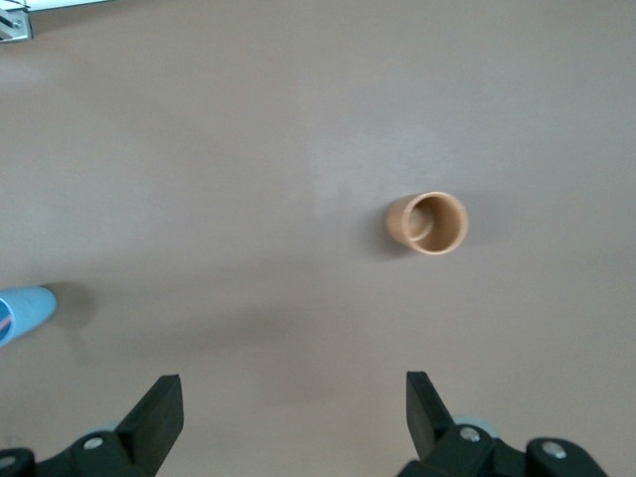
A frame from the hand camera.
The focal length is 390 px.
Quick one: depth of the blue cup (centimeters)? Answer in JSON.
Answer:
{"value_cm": 56.0}
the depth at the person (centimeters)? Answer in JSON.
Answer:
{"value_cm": null}
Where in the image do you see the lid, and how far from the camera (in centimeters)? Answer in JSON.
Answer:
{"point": null, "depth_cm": null}
